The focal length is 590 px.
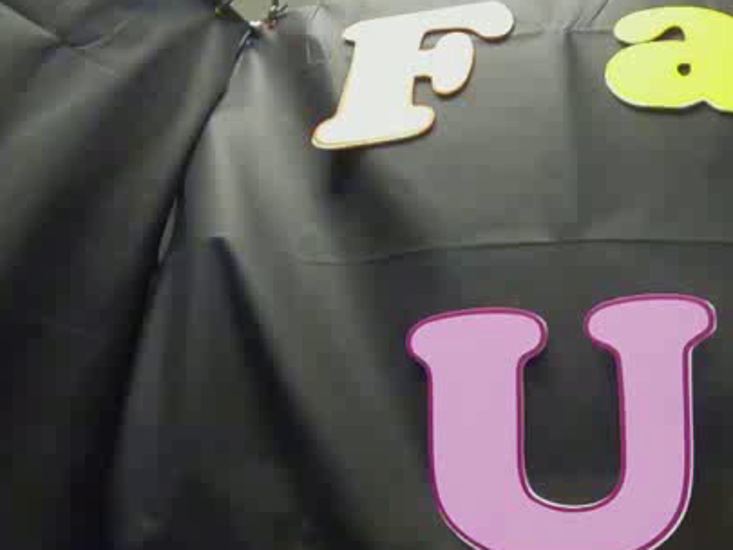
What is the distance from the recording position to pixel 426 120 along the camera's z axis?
2.767ft

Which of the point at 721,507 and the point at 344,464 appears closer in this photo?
the point at 721,507

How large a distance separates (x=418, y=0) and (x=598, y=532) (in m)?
1.096

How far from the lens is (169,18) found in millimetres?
1009

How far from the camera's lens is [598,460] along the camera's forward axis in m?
0.512

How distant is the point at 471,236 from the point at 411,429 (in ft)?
0.890

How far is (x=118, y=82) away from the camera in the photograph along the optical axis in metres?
0.889

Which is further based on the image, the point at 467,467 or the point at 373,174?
the point at 373,174

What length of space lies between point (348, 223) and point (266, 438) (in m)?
0.343

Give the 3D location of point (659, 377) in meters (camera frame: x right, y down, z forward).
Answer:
(0.281, 0.108, 0.498)

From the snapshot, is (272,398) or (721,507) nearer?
(721,507)

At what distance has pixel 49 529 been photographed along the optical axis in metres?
0.648

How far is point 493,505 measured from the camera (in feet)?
1.786

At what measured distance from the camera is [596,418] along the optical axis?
1.742ft

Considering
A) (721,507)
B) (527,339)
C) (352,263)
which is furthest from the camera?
(352,263)

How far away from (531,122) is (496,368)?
400 millimetres

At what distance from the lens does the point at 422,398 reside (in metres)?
0.627

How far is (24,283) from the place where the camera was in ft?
2.322

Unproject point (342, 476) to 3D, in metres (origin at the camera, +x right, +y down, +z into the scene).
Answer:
(-0.035, 0.261, 0.634)

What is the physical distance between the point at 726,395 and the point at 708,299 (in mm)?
121

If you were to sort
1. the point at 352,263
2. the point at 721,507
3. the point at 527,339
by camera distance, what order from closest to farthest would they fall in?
the point at 721,507 → the point at 527,339 → the point at 352,263

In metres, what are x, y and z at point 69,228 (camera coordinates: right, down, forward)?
(-0.445, -0.093, 0.784)

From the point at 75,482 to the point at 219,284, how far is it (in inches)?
15.31
